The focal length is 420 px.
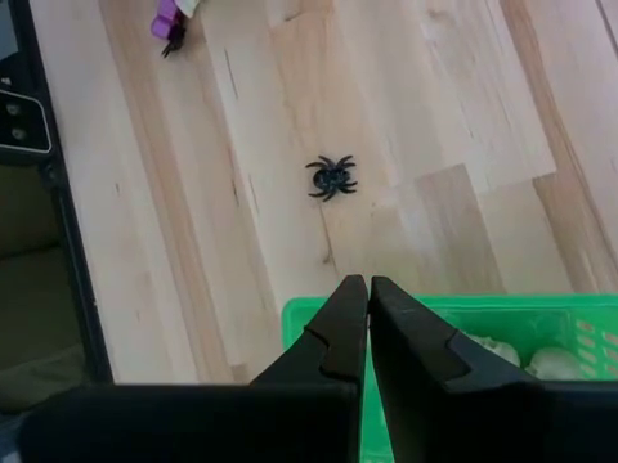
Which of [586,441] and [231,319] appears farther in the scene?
[231,319]

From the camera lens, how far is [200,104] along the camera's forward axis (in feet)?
0.945

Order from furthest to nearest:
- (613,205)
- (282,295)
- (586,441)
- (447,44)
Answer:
(282,295)
(447,44)
(613,205)
(586,441)

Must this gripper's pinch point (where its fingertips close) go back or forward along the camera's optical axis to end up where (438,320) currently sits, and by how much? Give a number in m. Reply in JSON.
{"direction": "back", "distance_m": 0.030}

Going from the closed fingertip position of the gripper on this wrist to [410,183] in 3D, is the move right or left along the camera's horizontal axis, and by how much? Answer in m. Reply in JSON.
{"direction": "right", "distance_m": 0.042}

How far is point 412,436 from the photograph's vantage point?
71 mm

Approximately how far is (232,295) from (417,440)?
220mm

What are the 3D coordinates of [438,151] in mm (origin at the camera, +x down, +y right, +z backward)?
(-46, 73, -233)

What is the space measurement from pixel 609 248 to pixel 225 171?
0.227 metres

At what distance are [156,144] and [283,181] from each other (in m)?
0.102

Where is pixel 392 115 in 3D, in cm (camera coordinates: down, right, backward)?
(-6.8, 4.9, -24.2)

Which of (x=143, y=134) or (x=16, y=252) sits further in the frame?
(x=16, y=252)

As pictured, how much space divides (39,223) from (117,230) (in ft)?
0.838

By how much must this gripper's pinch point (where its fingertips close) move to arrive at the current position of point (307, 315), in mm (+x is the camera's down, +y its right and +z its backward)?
(23, -17, -95)

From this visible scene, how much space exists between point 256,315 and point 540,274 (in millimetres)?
168

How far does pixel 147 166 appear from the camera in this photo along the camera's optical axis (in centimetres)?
30.3

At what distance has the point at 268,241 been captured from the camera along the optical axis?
0.884 feet

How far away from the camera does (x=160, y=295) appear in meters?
0.298

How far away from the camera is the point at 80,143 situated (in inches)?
12.76

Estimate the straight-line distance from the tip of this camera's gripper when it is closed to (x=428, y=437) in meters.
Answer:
0.047

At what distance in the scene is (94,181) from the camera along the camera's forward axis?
1.046 feet

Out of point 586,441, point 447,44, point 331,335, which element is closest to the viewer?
point 586,441

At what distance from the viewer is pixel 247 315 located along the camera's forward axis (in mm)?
274

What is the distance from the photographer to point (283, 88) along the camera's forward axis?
0.875 ft

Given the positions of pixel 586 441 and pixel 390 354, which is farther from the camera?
pixel 390 354

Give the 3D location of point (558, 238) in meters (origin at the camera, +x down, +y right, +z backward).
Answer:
(0.004, 0.131, -0.212)

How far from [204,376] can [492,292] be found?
0.192m
